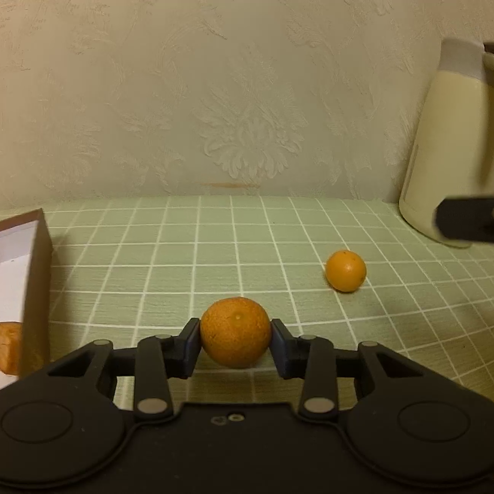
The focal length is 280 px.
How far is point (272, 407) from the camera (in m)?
0.06
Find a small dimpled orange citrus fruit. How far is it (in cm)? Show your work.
Position in the image: (236, 328)
Edges: (235, 297), (235, 368)
Span in the image = 368 - 297 = 71 px
True span ≈ 3.6 cm
Distance = focal length · true span / span in the image = 280 · 3.6 / 71 = 14.2 cm
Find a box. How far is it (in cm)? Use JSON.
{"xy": [16, 246], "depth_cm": 22.3}
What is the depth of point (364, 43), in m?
0.26
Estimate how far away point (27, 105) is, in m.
0.26
